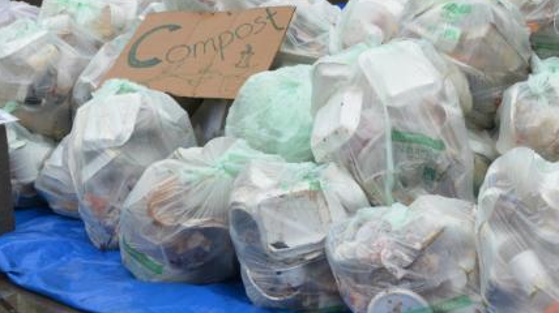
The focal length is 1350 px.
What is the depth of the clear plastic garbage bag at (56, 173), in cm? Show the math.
Edges: (63, 137), (74, 218)
True size ≈ 31.8 cm
Size in the image = √((74 − 63)² + (218 − 137)²) = 82 px
Distance from the camera = focal length × true size ÷ size in the image = 1350 × 31.8 ÷ 82 = 523.5 cm
